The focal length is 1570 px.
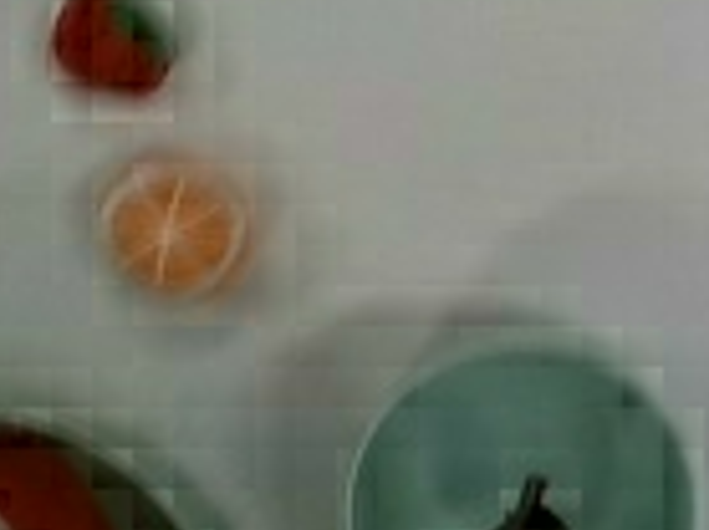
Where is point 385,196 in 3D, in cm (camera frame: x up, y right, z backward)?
(2.4, 1.1, -55.3)

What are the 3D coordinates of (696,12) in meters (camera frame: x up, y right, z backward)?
(0.088, 0.117, -0.535)

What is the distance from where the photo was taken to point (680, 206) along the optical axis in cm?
53.3

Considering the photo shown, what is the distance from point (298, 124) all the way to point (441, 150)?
0.051 meters

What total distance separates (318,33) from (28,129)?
10.6 cm

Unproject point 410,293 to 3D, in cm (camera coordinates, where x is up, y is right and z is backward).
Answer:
(-1.0, 1.9, -55.2)

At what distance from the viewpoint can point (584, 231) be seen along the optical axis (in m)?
0.540

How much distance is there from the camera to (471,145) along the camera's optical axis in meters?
0.548

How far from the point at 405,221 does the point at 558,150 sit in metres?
0.059

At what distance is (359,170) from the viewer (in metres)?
0.556

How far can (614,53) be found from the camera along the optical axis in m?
0.538

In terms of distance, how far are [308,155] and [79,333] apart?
10.1 centimetres

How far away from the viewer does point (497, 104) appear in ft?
1.791

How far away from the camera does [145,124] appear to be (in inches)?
22.25

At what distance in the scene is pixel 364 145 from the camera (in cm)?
55.5

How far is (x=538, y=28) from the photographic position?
544 mm
